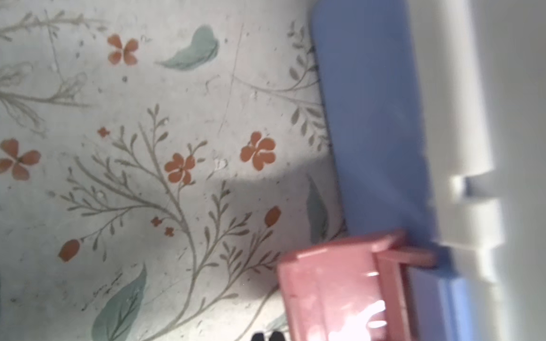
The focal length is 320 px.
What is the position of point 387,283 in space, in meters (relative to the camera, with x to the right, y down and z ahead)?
(0.041, 0.038, 0.117)

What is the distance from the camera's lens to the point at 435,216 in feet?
0.31

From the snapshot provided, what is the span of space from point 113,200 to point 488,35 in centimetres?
13.1

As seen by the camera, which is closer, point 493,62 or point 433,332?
point 493,62

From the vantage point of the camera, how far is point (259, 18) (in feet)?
0.48

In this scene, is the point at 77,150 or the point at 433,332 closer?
the point at 433,332

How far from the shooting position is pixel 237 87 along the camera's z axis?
14.3cm

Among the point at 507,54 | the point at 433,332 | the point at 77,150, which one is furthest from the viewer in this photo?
the point at 77,150

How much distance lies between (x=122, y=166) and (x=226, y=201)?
0.147ft

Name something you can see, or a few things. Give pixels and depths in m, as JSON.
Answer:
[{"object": "pink latch", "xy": [347, 308], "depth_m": 0.117}]

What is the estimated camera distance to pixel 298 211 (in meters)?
0.15

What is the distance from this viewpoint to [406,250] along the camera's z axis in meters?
0.11

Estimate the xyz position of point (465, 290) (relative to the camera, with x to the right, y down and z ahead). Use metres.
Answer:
(0.055, 0.032, 0.092)

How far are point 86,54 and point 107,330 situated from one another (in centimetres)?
10.1

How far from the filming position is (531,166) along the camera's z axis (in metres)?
0.07

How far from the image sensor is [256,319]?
0.479 feet

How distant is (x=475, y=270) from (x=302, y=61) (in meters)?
0.11

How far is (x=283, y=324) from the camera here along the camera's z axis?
151 mm
